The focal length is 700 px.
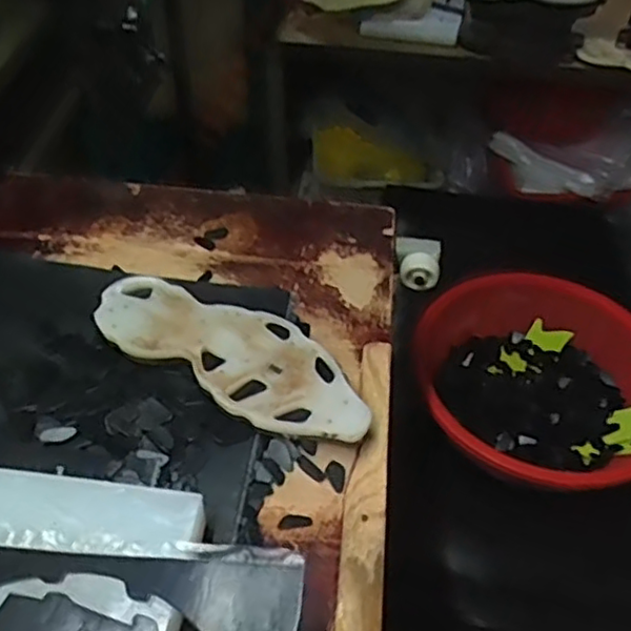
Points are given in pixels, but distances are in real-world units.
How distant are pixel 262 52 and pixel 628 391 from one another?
995mm

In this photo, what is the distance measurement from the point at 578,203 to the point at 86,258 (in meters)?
1.34

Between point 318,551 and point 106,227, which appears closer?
point 318,551

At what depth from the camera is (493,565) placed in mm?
1023

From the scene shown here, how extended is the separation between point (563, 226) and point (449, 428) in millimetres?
619

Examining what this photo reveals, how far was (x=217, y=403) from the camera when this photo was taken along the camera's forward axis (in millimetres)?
599

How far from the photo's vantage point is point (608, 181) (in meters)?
1.68

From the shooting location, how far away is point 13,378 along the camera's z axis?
619mm

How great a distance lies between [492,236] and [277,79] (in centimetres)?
59.0

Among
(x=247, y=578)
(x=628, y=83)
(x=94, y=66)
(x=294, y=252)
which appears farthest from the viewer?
(x=628, y=83)

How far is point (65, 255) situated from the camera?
0.74 metres

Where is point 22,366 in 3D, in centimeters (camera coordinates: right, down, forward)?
(-26.0, 4.5, 62.5)

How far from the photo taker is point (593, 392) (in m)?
1.12

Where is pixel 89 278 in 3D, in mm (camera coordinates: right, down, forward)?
(-224, -37, 703)

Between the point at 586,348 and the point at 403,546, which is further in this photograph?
the point at 586,348

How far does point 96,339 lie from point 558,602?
0.78 meters

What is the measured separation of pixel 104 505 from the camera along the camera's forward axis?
1.627ft

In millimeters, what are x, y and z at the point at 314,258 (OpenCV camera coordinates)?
(0, -61, 754)

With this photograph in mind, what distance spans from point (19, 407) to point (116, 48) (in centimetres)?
58.6

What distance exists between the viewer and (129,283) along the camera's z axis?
0.67 meters

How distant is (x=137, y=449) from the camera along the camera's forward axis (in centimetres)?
56.9

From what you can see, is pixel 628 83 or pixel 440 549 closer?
pixel 440 549

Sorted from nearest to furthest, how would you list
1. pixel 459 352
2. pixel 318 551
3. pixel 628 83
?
pixel 318 551 < pixel 459 352 < pixel 628 83
